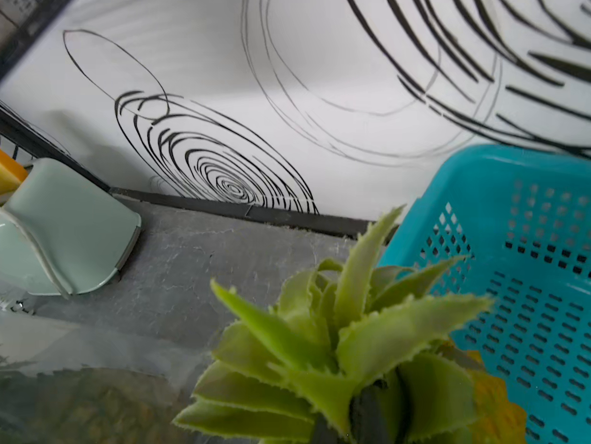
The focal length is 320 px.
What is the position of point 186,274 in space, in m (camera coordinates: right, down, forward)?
(-0.147, 0.069, 0.489)

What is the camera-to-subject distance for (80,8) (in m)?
0.327

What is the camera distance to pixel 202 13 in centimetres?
26.3

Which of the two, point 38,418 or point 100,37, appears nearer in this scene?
point 38,418

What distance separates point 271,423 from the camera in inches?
4.40

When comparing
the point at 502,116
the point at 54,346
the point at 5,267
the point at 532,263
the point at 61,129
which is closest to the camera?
the point at 502,116

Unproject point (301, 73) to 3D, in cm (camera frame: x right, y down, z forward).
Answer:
(0.7, -11.5, 26.5)

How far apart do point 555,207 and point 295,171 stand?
0.898ft

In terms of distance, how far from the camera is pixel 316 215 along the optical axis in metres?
0.450

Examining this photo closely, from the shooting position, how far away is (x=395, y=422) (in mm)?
96

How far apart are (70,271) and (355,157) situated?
1.404 ft

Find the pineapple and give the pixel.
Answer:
(397, 340)

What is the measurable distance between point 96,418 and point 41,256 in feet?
0.938

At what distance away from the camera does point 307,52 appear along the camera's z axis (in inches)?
9.63

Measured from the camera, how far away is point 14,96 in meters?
0.593

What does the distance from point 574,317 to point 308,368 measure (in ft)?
0.854

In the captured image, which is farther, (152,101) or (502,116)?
(152,101)

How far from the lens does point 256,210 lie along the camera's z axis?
20.26 inches
